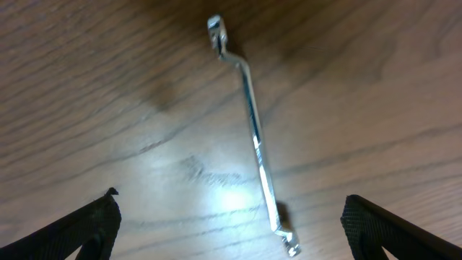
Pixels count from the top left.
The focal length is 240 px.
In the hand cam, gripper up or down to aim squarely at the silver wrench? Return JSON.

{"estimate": "up"}

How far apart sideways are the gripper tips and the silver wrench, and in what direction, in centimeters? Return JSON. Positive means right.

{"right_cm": -0.6}

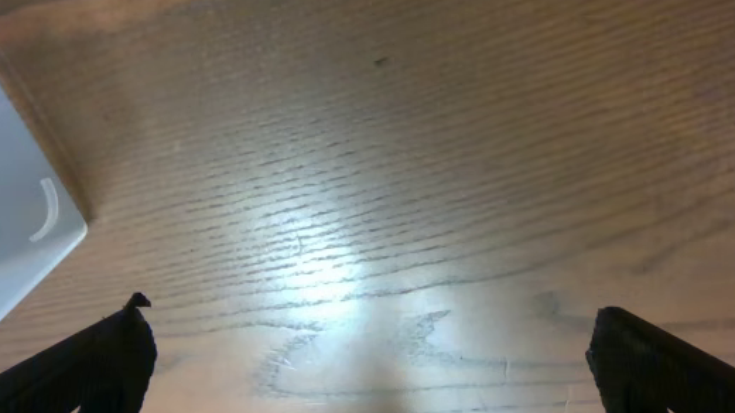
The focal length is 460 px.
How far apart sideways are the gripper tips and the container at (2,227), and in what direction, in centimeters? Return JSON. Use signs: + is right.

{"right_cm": -19.7}

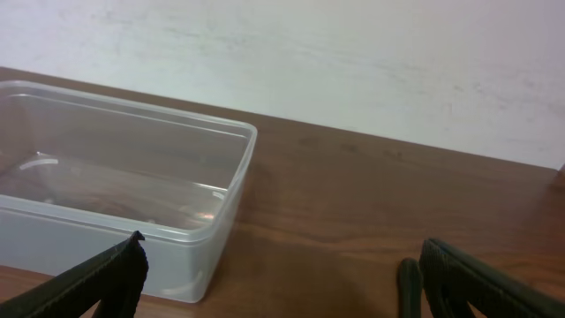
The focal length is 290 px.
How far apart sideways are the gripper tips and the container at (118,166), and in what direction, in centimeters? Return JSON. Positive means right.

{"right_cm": -22.0}

